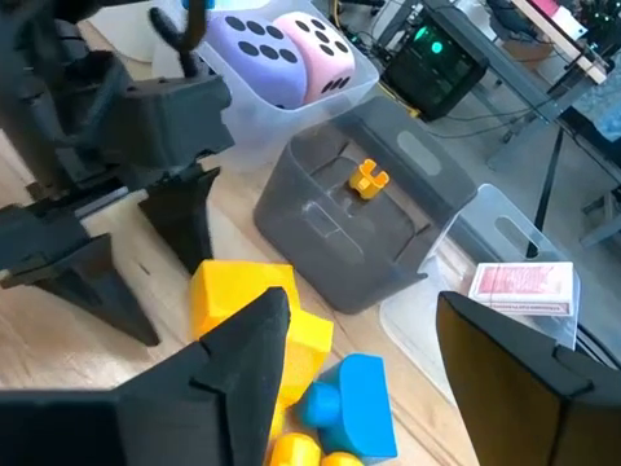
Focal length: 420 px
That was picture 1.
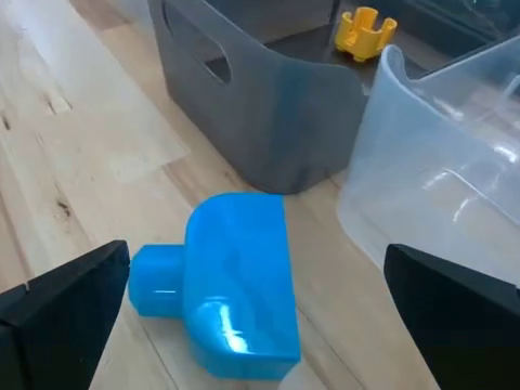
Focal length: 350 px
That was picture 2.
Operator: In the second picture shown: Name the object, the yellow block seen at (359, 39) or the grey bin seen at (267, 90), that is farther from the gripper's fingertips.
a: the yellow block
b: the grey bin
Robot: a
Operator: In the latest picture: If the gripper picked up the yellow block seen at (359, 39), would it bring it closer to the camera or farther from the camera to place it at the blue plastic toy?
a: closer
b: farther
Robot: a
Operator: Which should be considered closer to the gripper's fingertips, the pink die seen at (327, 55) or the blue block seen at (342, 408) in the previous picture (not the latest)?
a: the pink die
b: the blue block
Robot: b
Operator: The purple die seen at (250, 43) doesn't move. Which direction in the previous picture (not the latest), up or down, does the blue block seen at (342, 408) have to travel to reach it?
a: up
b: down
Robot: a
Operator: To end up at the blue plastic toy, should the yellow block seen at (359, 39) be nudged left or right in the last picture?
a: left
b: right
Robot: a
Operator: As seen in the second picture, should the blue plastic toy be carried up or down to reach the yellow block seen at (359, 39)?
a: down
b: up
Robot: b
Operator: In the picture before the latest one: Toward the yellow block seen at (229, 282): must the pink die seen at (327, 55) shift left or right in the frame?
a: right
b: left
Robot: b
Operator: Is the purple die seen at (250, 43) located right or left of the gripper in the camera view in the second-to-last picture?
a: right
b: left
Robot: b
